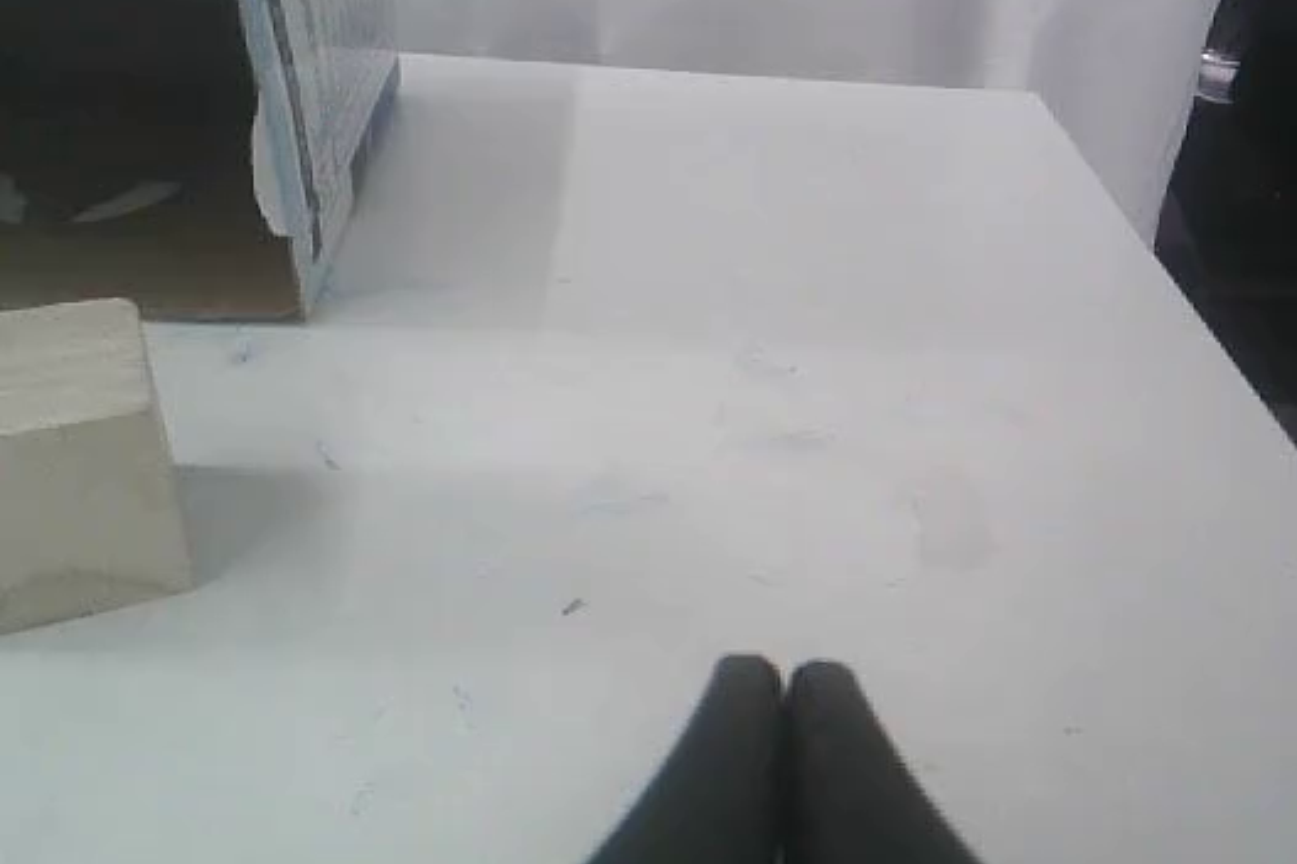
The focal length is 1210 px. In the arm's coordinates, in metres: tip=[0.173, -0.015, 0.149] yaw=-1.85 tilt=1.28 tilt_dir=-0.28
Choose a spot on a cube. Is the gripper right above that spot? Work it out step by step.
Cube: at (79, 468)
Where the gripper would land: below the image
Error right in the image ≈ -0.171 m
Error up in the image ≈ 0.162 m
Image right, in the arm's axes = (cos(yaw), sin(yaw)) = (cos(-1.85), sin(-1.85)) = (-0.276, -0.961)
Image up, in the arm's axes = (-sin(yaw), cos(yaw)) = (0.961, -0.276)
Move = error right × image right + error up × image up = -0.171 × (-0.276, -0.961) + 0.162 × (0.961, -0.276) = (0.203, 0.120) m
Goal = tip + move = (0.173, -0.015) + (0.203, 0.120) = (0.376, 0.105) m
Distance to move = √(0.203² + 0.120²) = 0.236 m
Lined up (within 0.02 m)? 0.236 ≥ 0.02, so no
